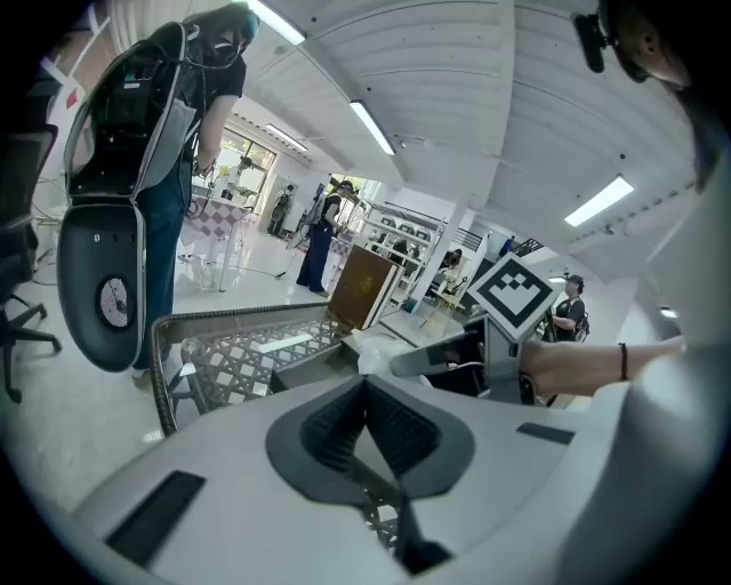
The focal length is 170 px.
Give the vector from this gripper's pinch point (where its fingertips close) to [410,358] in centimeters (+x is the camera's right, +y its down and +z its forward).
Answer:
(4.4, 2.2, 7.3)

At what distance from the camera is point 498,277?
5.40 inches

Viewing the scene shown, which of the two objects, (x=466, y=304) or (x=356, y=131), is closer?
(x=356, y=131)

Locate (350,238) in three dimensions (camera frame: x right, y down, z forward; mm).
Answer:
(-230, -850, 2677)

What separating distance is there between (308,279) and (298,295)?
1.106 ft

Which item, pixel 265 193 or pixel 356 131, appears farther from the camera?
pixel 265 193

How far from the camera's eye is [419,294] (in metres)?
3.69

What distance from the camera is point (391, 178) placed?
3760 millimetres

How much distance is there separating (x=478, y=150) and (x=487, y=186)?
2.997ft

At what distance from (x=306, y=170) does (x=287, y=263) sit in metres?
3.54

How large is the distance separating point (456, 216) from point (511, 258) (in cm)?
397.2

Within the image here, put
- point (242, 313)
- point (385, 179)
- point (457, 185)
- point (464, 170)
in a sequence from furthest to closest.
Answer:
point (385, 179) → point (457, 185) → point (464, 170) → point (242, 313)

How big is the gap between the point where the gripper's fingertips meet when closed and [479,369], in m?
0.13

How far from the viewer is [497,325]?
0.400 ft

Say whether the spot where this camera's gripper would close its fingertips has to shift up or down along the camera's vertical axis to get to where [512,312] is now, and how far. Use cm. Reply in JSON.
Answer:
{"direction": "up", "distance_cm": 3.6}

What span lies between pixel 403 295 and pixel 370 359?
3305mm

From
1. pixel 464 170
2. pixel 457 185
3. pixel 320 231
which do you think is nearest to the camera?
pixel 320 231

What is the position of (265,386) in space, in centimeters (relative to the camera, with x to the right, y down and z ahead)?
(-15.3, 14.8, 22.5)

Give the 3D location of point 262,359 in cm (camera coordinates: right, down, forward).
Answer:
(-18.2, 12.2, 26.9)

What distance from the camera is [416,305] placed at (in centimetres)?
358.1

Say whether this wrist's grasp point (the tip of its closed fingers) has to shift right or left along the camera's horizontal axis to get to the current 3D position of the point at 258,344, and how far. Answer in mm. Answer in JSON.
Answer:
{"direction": "left", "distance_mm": 212}

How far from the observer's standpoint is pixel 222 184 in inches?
48.68

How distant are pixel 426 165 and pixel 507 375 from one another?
384.4cm

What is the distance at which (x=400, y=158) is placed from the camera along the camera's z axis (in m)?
2.97

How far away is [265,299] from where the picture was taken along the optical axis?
164.0 centimetres

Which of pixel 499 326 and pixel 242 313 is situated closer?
pixel 499 326

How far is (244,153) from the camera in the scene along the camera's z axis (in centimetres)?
329.2
